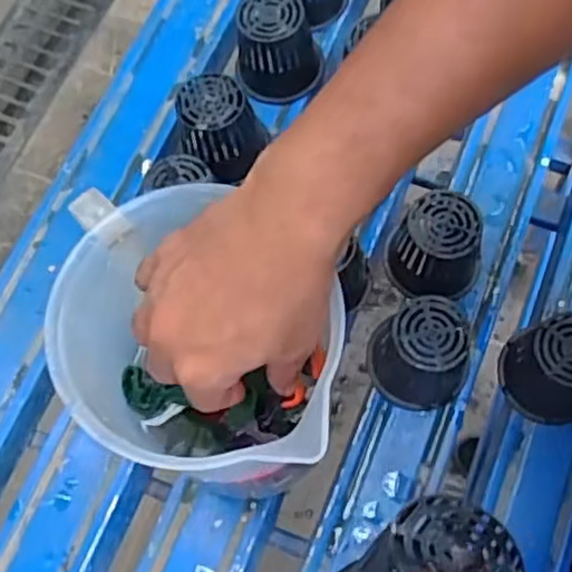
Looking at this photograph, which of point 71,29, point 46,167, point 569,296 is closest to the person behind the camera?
point 569,296

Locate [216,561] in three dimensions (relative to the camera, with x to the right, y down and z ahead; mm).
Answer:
(-49, 197, 533)

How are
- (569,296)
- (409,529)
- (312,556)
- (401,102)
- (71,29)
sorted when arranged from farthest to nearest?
(71,29) > (569,296) > (312,556) > (401,102) > (409,529)

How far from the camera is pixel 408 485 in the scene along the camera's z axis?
0.546 meters

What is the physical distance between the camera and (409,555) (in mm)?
282

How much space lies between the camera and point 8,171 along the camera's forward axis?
164.9 cm

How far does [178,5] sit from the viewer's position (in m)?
0.734

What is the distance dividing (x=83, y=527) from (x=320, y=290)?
308 millimetres

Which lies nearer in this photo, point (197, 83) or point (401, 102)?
point (401, 102)

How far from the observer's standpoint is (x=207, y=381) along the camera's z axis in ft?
1.213

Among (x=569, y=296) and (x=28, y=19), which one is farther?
(x=28, y=19)

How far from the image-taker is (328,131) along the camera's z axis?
333mm

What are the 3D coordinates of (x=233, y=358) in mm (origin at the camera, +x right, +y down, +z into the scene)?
(-25, 35, 363)

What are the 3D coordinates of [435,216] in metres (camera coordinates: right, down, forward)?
(0.111, -0.051, 0.561)

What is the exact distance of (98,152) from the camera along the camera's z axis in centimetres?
66.7

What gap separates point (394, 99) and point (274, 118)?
350 mm

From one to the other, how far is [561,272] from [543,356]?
0.419 feet

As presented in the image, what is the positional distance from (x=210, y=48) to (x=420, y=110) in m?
0.408

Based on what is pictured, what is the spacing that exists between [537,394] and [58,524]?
369mm

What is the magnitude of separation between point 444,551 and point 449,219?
0.317 meters

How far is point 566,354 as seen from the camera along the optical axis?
511mm

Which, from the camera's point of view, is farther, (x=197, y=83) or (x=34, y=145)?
(x=34, y=145)

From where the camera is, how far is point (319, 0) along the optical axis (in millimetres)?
705
